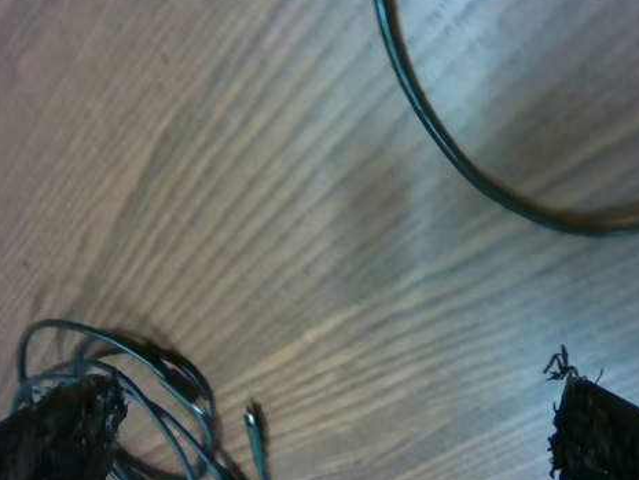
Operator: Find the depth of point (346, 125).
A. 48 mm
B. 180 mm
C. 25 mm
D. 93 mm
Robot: B
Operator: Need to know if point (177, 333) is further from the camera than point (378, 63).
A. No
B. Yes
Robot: B
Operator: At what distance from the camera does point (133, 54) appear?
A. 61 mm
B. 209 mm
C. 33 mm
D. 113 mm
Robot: B
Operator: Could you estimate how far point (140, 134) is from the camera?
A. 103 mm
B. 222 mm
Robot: B
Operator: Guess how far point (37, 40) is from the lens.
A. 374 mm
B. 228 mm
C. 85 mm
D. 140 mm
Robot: B
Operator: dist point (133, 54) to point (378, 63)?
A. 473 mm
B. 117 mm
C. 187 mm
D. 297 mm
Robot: B
